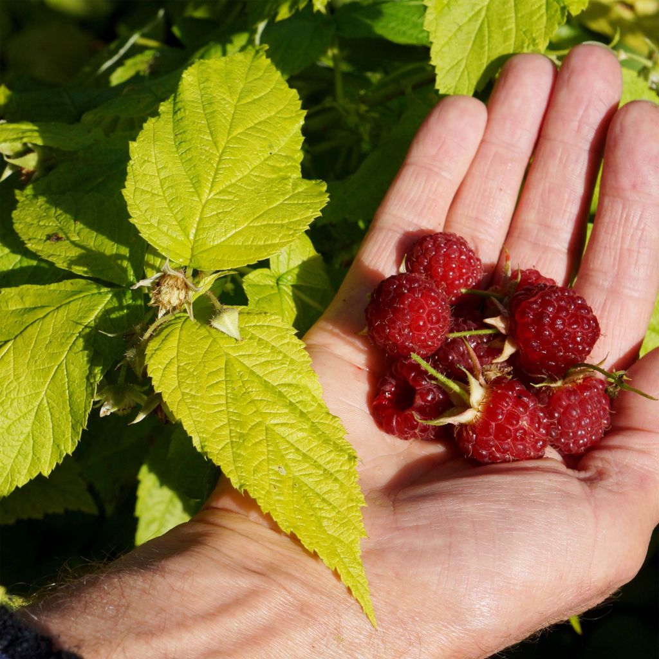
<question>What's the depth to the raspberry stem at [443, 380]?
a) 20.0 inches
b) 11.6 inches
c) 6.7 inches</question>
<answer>b</answer>
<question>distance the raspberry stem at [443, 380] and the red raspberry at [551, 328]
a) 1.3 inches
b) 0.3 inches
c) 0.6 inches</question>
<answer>a</answer>
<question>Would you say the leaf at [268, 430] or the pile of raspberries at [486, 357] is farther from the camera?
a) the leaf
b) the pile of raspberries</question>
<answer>b</answer>
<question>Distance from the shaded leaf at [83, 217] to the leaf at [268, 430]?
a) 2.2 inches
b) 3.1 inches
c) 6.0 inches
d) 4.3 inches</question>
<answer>b</answer>
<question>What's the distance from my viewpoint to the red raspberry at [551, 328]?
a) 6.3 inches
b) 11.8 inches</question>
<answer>b</answer>
